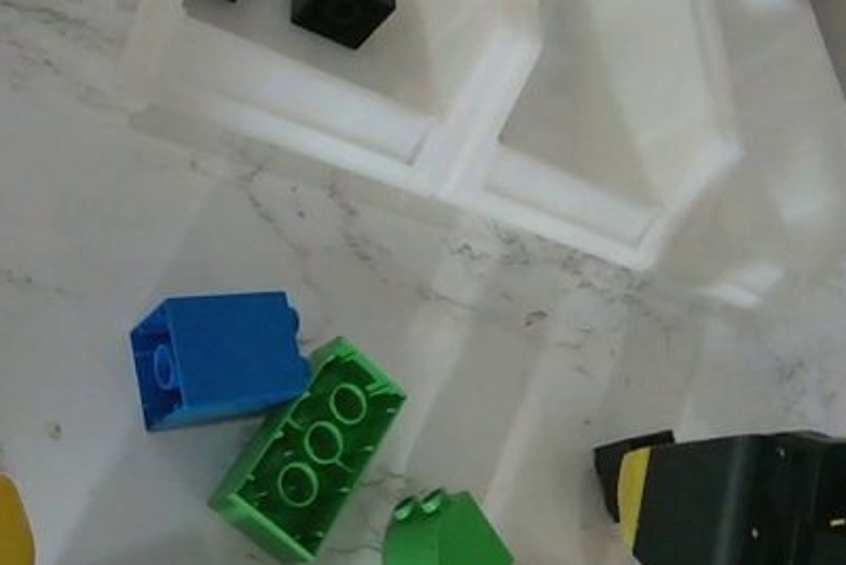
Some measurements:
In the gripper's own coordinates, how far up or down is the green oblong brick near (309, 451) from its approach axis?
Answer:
The up/down move of the end effector in its own frame that lines it up with the green oblong brick near (309, 451) is 9.9 cm down.
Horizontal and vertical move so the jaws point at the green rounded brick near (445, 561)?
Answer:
Shift it 0.0 cm to the right and 13.1 cm down.
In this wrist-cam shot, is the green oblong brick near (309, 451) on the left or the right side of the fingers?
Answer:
That's left.
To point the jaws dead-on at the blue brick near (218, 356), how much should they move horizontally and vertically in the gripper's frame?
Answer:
In the gripper's frame, pointing the fingers straight at the blue brick near (218, 356) calls for a shift of 6.4 cm to the left and 6.4 cm down.
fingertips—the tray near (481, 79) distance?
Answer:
22.3 cm, roughly.
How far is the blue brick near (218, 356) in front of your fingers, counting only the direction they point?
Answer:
About 12.0 cm along the axis.
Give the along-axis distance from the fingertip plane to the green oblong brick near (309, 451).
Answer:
The green oblong brick near (309, 451) is 12.1 cm ahead.
